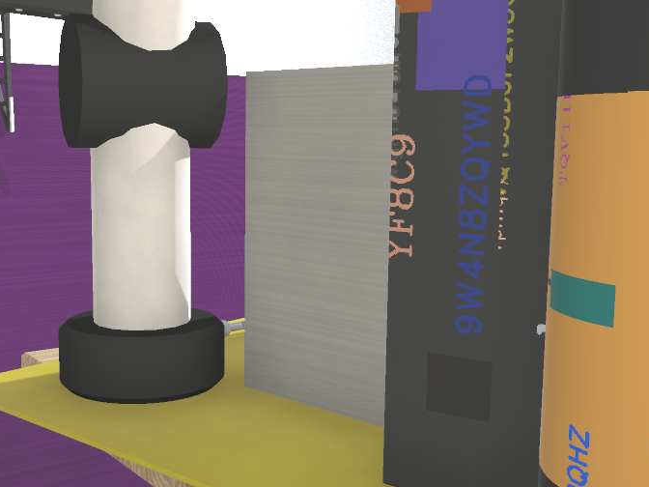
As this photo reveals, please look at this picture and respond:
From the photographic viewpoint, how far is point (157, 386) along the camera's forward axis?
437 millimetres

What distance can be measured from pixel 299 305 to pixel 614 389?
23.1 cm

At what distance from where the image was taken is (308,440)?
1.293 feet

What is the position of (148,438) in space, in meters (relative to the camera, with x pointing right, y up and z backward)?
(-0.080, -0.089, -0.391)

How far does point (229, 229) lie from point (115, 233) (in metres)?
0.455

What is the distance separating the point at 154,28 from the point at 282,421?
20.3cm

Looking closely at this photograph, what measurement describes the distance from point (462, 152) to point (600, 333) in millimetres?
104

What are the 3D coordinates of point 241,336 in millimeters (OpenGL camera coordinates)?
(-56, -64, -589)

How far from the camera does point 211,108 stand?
0.446 m

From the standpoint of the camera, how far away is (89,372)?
0.438 metres

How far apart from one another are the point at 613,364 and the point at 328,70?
232 millimetres

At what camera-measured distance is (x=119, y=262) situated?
44.6cm

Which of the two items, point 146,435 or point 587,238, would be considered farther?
point 146,435

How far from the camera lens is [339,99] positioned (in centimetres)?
41.4

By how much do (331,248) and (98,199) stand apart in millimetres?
127

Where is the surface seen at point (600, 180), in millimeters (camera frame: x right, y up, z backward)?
(72, 16, -229)

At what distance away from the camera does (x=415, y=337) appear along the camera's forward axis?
33.3 centimetres

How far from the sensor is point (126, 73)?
0.422 meters

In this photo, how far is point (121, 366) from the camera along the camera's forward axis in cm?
43.3
